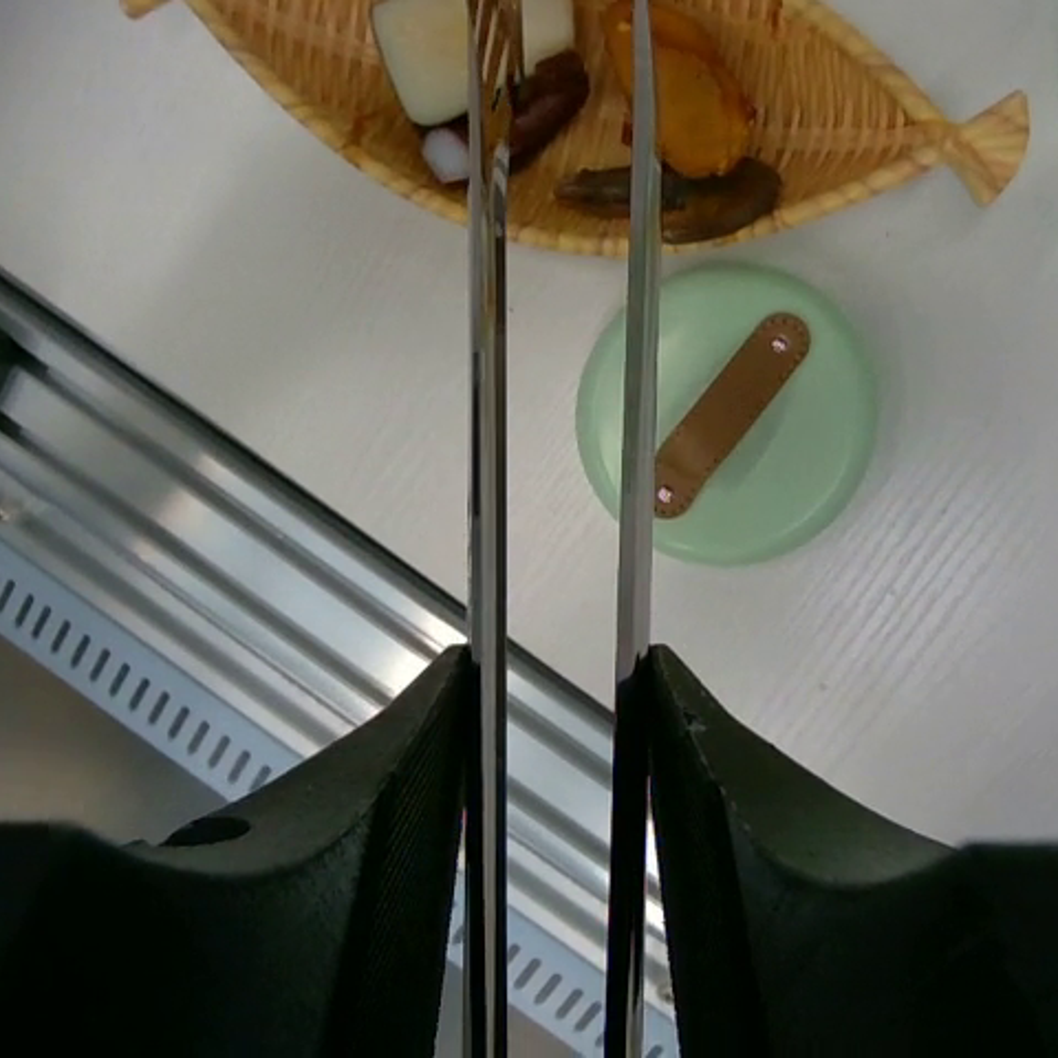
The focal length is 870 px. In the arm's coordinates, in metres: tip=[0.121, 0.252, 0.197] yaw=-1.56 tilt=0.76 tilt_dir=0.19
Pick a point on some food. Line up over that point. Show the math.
Food: at (424, 34)
Going straight down, the gripper lands at: (640, 528)
Offset right in the image ≈ -0.070 m
Offset up in the image ≈ 0.167 m
Image right, in the arm's axes = (cos(yaw), sin(yaw)) = (cos(-1.56), sin(-1.56)) = (0.011, -1.000)
Image up, in the arm's axes = (-sin(yaw), cos(yaw)) = (1.000, 0.011)
Move = offset right · image right + offset up · image up = -0.070 · (0.011, -1.000) + 0.167 · (1.000, 0.011) = (0.166, 0.072) m
Target = tip + move = (0.121, 0.252) + (0.166, 0.072) = (0.287, 0.324) m
Length of the move = √(0.166² + 0.072²) = 0.181 m
Lined up before the move (within 0.02 m)? 0.181 ≥ 0.02, so no
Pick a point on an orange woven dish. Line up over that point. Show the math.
Orange woven dish: at (849, 131)
Going straight down, the gripper lands at: (640, 528)
Offset right in the image ≈ 0.067 m
Offset up in the image ≈ 0.133 m
Image right, in the arm's axes = (cos(yaw), sin(yaw)) = (cos(-1.56), sin(-1.56)) = (0.011, -1.000)
Image up, in the arm's axes = (-sin(yaw), cos(yaw)) = (1.000, 0.011)
Move = offset right · image right + offset up · image up = 0.067 · (0.011, -1.000) + 0.133 · (1.000, 0.011) = (0.134, -0.066) m
Target = tip + move = (0.121, 0.252) + (0.134, -0.066) = (0.255, 0.186) m
Length of the move = √(0.134² + (-0.066)²) = 0.149 m
Lined up before the move (within 0.02 m)? 0.149 ≥ 0.02, so no
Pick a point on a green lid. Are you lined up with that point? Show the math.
Green lid: at (794, 468)
Going straight down, the gripper lands at: (640, 528)
Offset right in the image ≈ 0.055 m
Offset up in the image ≈ 0.025 m
Image right, in the arm's axes = (cos(yaw), sin(yaw)) = (cos(-1.56), sin(-1.56)) = (0.011, -1.000)
Image up, in the arm's axes = (-sin(yaw), cos(yaw)) = (1.000, 0.011)
Move = offset right · image right + offset up · image up = 0.055 · (0.011, -1.000) + 0.025 · (1.000, 0.011) = (0.026, -0.055) m
Target = tip + move = (0.121, 0.252) + (0.026, -0.055) = (0.147, 0.197) m
Length of the move = √(0.026² + (-0.055)²) = 0.061 m
Lined up (within 0.02 m)? 0.061 ≥ 0.02, so no
